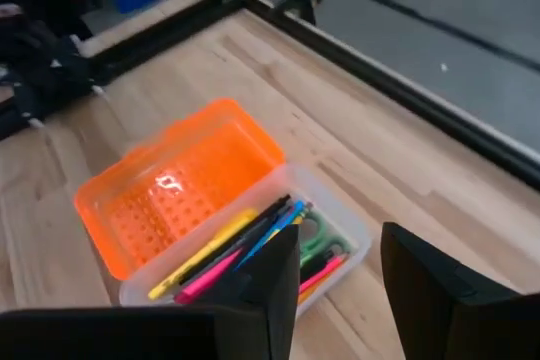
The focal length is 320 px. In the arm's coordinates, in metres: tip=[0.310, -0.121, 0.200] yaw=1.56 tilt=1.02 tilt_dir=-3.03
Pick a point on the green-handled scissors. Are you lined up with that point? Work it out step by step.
Green-handled scissors: at (317, 237)
Spot straight below the gripper: (368, 347)
Offset right in the picture ≈ -0.039 m
Offset up in the picture ≈ 0.097 m
Picture right, in the arm's axes = (cos(yaw), sin(yaw)) = (cos(1.56), sin(1.56)) = (0.011, 1.000)
Picture up, in the arm's axes = (-sin(yaw), cos(yaw)) = (-1.000, 0.011)
Move = offset right × picture right + offset up × picture up = -0.039 × (0.011, 1.000) + 0.097 × (-1.000, 0.011) = (-0.097, -0.038) m
New position = tip + move = (0.310, -0.121) + (-0.097, -0.038) = (0.213, -0.159) m
Length of the move = √((-0.097)² + (-0.038)²) = 0.104 m
Lined up (within 0.02 m)? 0.104 ≥ 0.02, so no
